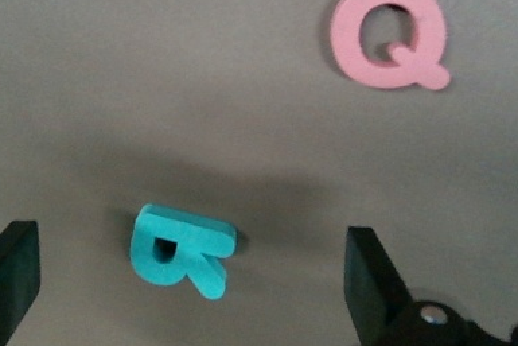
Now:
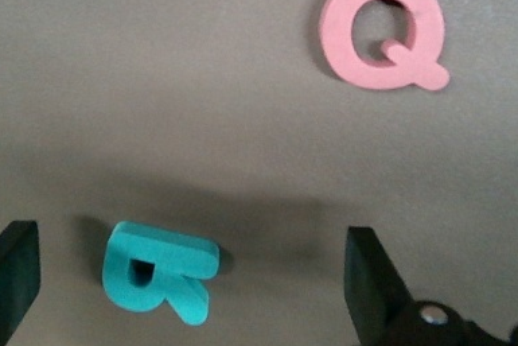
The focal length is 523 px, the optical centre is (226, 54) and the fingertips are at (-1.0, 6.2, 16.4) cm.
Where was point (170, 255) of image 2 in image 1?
[190, 235]
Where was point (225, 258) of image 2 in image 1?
[241, 239]
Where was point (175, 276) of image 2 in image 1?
[195, 254]
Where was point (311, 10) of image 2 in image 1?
[322, 13]
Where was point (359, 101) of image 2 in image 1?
[366, 98]
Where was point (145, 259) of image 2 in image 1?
[168, 238]
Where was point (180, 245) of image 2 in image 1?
[200, 226]
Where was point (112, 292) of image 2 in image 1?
[138, 267]
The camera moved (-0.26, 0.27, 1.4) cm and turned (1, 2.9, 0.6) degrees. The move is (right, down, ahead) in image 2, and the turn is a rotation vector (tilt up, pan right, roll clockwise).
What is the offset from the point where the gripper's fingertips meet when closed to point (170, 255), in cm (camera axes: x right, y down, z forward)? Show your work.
Match in image 1: (190, 235)
Lens distortion: small
Without the rotation = (190, 235) rotated by (-1, -2.9, -0.6) degrees = (165, 247)
Disparity in y = 247 - 255 = -8 px, too small to triangulate
Estimated depth ≈ 15.5 cm
Right of the camera = (x - centre x) · depth / focal length = (170 - 226) · 15.5 / 523 = -1.7 cm
Down from the camera = (y - centre y) · depth / focal length = (255 - 54) · 15.5 / 523 = 6.0 cm
From the fingertips = (right, down, depth) - fingertips = (-1.7, 6.0, 15.5) - (-1.0, 6.2, 16.4) = (-0.7, -0.2, -0.9) cm
Between the fingers? yes
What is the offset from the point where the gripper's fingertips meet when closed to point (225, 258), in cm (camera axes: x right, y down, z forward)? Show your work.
Match in image 1: (241, 239)
Lens distortion: small
Without the rotation = (241, 239) rotated by (-1, -2.9, -0.6) degrees = (217, 249)
Disparity in y = 249 - 258 = -9 px, too small to triangulate
Estimated depth ≈ 16.2 cm
Right of the camera = (x - centre x) · depth / focal length = (225 - 226) · 16.2 / 523 = 0.0 cm
Down from the camera = (y - centre y) · depth / focal length = (258 - 54) · 16.2 / 523 = 6.3 cm
From the fingertips = (right, down, depth) - fingertips = (0.0, 6.3, 16.2) - (-1.0, 6.2, 16.4) = (1.0, 0.1, -0.2) cm
Between the fingers? yes
